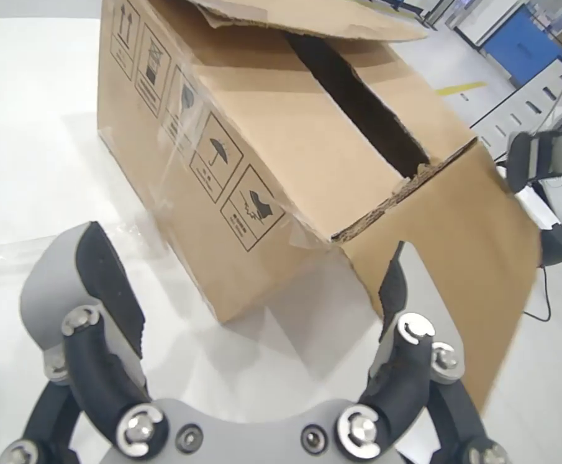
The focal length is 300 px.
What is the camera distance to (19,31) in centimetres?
29.9

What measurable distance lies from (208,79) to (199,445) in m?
0.167

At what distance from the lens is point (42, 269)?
7.9cm

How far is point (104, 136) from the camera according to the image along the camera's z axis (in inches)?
11.04

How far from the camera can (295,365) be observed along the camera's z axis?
280mm

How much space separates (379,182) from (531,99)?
3.065 metres

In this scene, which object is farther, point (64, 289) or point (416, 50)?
point (416, 50)

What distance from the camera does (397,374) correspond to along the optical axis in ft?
0.249

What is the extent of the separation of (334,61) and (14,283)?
34.5 centimetres

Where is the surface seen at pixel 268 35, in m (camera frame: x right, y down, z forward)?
(-0.009, -0.146, 0.215)

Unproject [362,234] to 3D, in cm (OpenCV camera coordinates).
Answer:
(4.2, 0.1, 15.9)

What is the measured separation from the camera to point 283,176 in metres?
0.150

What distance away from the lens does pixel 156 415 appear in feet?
0.198

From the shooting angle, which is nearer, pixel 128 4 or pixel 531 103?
pixel 128 4

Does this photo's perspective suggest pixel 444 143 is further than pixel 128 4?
Yes

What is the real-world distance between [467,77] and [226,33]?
5.170 metres

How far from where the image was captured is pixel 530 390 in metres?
1.454

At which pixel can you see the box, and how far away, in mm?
[220, 150], 167 mm
